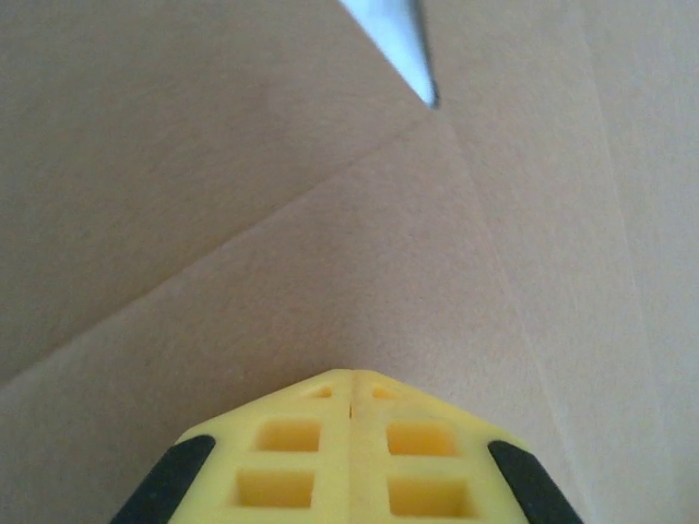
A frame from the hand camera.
(1) Point (348,50) is how far from the camera?
[A] 8.0 cm
[B] 4.6 cm
Solution: [A]
(2) I want to know how far point (79,105) is from the camera.
[A] 6.3 cm
[B] 9.2 cm
Solution: [A]
(3) Which object has the greater depth, point (692,282) or the cardboard at (273,218)?
[A] the cardboard at (273,218)
[B] point (692,282)
Solution: [B]
